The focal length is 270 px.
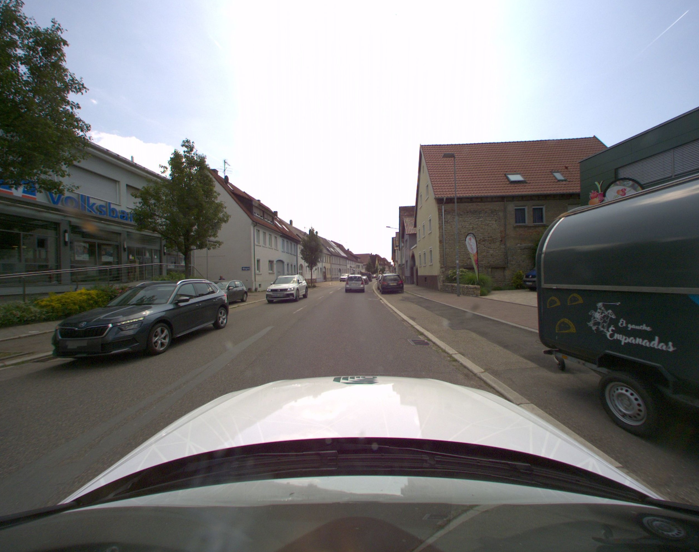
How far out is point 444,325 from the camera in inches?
311

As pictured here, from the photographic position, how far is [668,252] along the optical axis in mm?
2136

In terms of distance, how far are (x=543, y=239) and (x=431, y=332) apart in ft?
12.7

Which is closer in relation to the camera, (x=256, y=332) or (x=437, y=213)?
(x=256, y=332)

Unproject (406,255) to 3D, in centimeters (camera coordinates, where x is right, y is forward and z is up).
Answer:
(796, 3732, 275)

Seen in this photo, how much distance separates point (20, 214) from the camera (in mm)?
10801

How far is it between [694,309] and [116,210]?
20.6 meters

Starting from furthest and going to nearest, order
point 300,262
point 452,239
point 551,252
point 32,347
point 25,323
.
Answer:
point 300,262
point 452,239
point 25,323
point 32,347
point 551,252

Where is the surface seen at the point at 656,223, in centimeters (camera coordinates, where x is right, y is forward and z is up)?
(259, 224, 44)

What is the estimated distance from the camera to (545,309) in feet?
11.5

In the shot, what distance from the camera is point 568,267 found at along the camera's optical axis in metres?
3.08

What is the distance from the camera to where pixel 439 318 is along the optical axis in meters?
9.00

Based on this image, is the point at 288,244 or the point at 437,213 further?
the point at 288,244

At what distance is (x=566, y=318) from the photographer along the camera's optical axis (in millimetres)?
3214

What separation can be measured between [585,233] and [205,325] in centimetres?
807

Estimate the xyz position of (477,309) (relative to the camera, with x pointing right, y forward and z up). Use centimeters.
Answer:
(481, 1011, -123)

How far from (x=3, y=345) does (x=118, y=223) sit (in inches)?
313

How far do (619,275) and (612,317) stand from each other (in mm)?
424

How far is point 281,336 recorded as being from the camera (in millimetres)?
6712

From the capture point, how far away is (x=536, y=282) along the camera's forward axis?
11.9ft

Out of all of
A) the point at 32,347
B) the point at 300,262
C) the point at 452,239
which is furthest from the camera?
the point at 300,262

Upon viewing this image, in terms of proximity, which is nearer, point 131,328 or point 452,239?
point 131,328

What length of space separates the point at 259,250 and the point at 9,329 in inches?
769
